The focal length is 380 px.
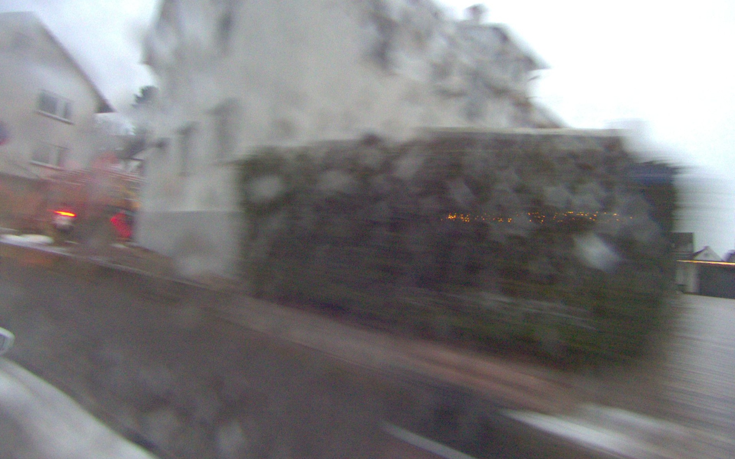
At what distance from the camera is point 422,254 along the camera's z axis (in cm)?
403

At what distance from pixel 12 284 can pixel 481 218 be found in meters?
7.32

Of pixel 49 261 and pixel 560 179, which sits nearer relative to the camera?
pixel 560 179

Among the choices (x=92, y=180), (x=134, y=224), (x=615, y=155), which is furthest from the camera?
(x=92, y=180)

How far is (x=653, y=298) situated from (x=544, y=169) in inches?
60.9

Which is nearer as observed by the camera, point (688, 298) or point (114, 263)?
point (688, 298)

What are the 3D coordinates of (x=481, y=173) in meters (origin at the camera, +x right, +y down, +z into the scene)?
(1.05, -0.60, 3.56)

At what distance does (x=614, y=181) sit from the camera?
3231mm

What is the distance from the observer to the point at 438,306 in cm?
397

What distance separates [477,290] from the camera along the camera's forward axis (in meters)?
3.76

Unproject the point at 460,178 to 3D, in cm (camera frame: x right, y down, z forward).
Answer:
(92, -60, 380)

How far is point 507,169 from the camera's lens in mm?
3483

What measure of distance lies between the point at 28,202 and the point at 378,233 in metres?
26.9

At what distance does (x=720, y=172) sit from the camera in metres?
3.30

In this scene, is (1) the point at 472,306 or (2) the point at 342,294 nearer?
(1) the point at 472,306

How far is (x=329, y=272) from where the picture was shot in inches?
193

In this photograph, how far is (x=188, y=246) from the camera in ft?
28.6

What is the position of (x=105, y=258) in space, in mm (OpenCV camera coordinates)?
(-5704, 392, 8184)

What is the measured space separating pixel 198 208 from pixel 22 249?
382 centimetres

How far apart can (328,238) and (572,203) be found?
2594mm

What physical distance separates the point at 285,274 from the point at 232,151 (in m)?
3.74

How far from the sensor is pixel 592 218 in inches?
132

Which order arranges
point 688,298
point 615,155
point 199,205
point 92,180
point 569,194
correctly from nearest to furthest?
point 569,194, point 615,155, point 688,298, point 199,205, point 92,180
